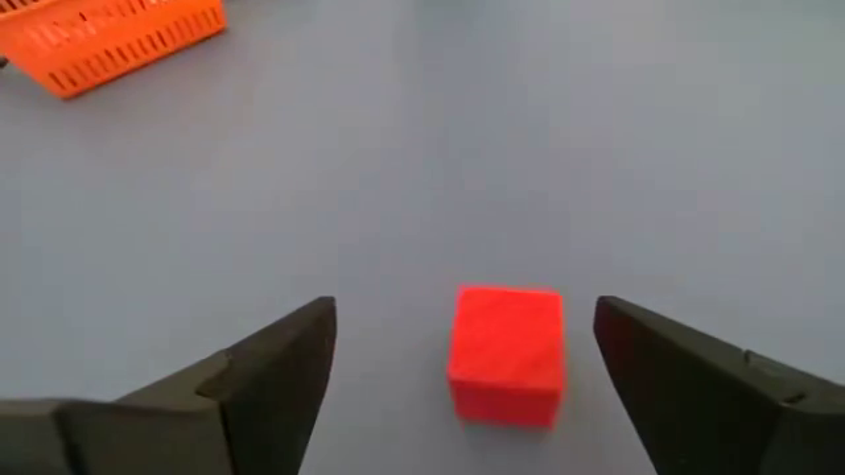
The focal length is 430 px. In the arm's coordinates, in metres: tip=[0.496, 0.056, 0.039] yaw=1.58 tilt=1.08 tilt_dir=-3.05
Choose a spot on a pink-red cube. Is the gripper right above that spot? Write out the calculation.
Pink-red cube: pixel (506, 355)
Going straight down, the gripper lands at: (468, 331)
Offset right in the picture: about 0.010 m
Offset up in the picture: about -0.007 m
Picture right, in the arm's axes = (cos(yaw), sin(yaw)) = (cos(1.58), sin(1.58)) = (-0.009, 1.000)
Picture up, in the arm's axes = (-sin(yaw), cos(yaw)) = (-1.000, -0.009)
Move = offset right * picture right + offset up * picture up = 0.010 * (-0.009, 1.000) + (-0.007) * (-1.000, -0.009) = (0.007, 0.010) m
New position = tip + move = (0.496, 0.056) + (0.007, 0.010) = (0.503, 0.066) m
Distance to move = sqrt(0.007^2 + 0.010^2) = 0.012 m
Lined up (within 0.02 m)? 0.012 < 0.02, so yes
